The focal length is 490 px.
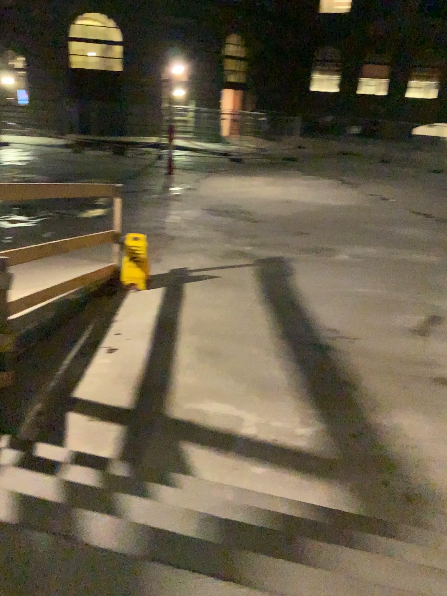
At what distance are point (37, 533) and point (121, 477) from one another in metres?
0.87

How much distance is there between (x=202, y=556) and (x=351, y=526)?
3.23ft

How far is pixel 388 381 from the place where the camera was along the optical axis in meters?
4.25

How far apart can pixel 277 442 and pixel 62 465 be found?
149cm

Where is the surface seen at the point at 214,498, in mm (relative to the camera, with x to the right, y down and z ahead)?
(-43, 1055, 2518)

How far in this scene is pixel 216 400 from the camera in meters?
3.88

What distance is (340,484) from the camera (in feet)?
10.0

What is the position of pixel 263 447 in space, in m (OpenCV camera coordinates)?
(0.28, 1.07, 3.38)

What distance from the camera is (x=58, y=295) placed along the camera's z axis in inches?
187

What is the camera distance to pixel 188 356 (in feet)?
14.7

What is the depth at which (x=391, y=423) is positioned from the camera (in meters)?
3.71

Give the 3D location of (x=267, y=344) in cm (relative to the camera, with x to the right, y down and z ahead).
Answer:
(44, 51, 476)

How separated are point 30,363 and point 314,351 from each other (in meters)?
2.54

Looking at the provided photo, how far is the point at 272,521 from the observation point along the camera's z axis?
7.45 ft

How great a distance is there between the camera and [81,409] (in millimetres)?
3621

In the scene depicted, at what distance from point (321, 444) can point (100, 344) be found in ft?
7.27

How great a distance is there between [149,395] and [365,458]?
167 centimetres

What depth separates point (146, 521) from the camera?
1987 millimetres
